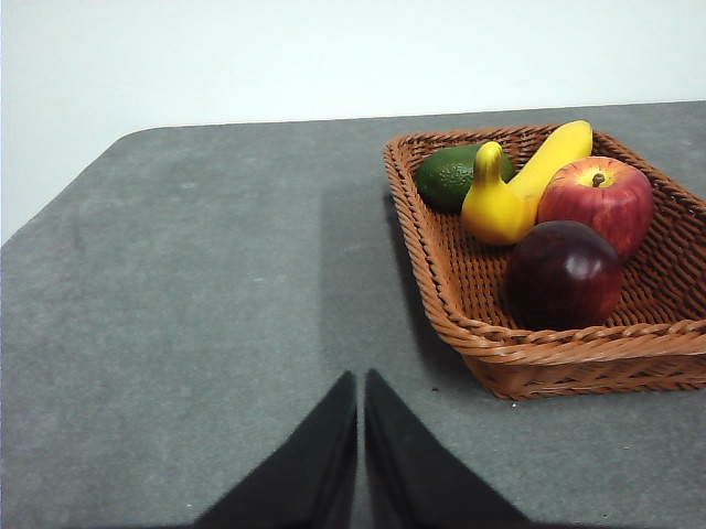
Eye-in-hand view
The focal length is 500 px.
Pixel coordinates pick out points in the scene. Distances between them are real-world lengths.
### Straight-line distance, the spot at pixel column 136, row 301 to the spot at pixel column 322, row 392? No need to be exact.
16 cm.

### Could you figure out which of the spot at pixel column 501, row 258 and the spot at pixel column 218, row 184 is farther away?
The spot at pixel column 218, row 184.

### between the spot at pixel column 189, row 282 and the spot at pixel column 158, row 411 which is further from camera
The spot at pixel column 189, row 282.

### The spot at pixel column 322, row 392 or the spot at pixel column 136, row 301: which one is farther away from the camera?
The spot at pixel column 136, row 301.

### What's the spatial distance between the spot at pixel column 158, row 411 and the spot at pixel column 218, row 184? No need to be exact.
30 cm.

### Range to the spot at pixel column 439, row 380? No need to be exact.
28 cm.

